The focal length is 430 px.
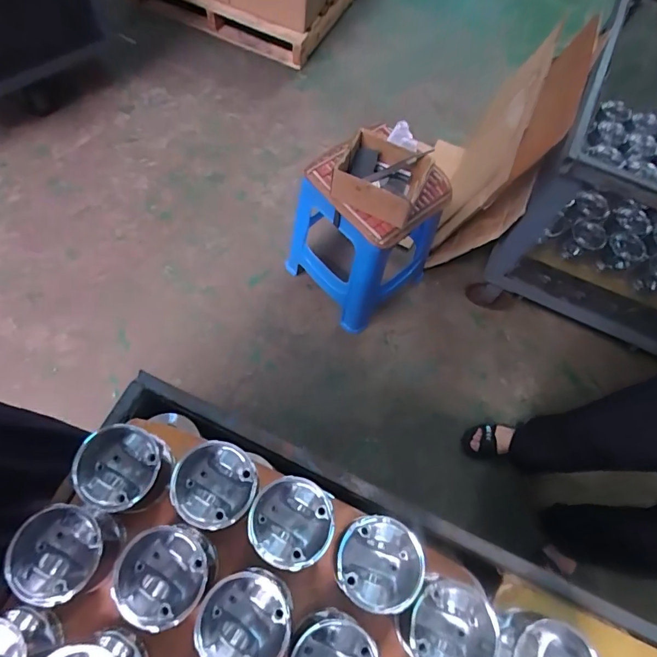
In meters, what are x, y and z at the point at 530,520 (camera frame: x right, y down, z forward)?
(0.545, 0.517, 1.154)

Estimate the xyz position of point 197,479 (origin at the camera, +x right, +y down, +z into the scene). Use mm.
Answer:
(-162, 186, 529)

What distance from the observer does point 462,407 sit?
127.3 cm

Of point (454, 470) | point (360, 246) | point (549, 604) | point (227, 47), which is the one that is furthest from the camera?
point (227, 47)

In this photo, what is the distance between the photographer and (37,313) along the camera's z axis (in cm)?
133.1

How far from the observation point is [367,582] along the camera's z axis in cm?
46.7

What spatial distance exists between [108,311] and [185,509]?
42.14 inches

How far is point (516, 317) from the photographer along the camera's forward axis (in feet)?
4.694

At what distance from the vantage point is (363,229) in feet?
3.303

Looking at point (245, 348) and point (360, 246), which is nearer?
point (360, 246)

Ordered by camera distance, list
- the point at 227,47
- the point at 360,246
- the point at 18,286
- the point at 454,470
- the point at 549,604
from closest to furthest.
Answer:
the point at 549,604 < the point at 360,246 < the point at 454,470 < the point at 18,286 < the point at 227,47

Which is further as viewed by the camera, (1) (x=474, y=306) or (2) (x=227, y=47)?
(2) (x=227, y=47)

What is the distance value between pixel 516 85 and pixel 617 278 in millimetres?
758

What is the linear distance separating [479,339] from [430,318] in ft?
0.560

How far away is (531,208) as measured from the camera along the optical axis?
1067mm

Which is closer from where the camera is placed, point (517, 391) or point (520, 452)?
point (520, 452)

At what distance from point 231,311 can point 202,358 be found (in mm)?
177

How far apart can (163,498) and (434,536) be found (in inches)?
13.74

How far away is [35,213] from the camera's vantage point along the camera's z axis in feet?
4.729

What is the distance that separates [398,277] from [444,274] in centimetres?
26.6

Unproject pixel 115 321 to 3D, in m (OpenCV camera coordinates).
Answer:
(-0.673, -0.023, 1.356)

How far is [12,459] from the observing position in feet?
1.934

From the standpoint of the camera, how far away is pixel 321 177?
1073 millimetres
